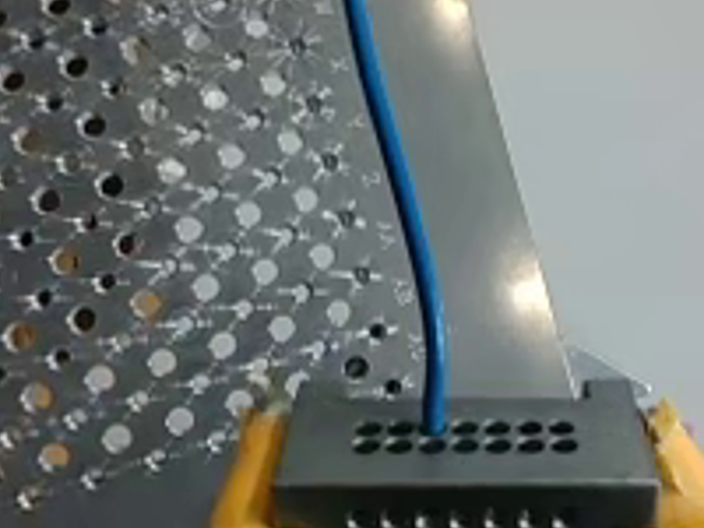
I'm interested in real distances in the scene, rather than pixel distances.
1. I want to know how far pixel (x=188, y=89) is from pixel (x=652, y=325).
Around 19.0 cm, point to point.
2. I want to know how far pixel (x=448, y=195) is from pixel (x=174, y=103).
Around 9.6 cm, point to point.
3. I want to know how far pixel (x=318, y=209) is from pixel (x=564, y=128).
Around 10.0 cm, point to point.
